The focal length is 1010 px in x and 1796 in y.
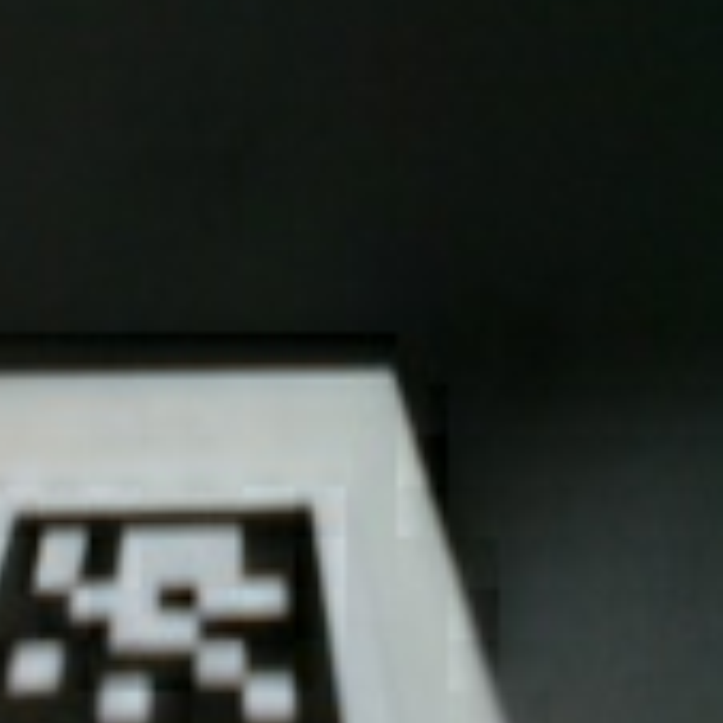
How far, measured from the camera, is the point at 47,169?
0.081 metres

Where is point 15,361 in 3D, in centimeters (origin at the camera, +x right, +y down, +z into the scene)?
(-2.9, 0.0, 8.3)

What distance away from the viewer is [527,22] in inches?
3.30

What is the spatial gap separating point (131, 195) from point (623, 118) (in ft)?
0.133

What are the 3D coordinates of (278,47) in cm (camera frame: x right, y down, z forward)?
(-0.7, -1.4, 8.2)

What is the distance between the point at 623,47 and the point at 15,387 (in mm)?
52

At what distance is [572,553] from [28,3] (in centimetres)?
5.3

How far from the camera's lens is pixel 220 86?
82 mm

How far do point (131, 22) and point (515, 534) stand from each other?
0.135 ft

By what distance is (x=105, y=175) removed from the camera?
0.082m

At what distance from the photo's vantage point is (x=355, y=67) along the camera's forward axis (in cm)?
8.3

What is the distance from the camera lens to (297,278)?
8.5 centimetres

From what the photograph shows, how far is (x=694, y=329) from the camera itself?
89 mm

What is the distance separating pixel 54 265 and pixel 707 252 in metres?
0.054

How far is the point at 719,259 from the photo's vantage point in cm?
8.9

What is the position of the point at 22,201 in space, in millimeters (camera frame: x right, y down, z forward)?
(-28, -7, 81)

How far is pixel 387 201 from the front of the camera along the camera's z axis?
8.5 cm
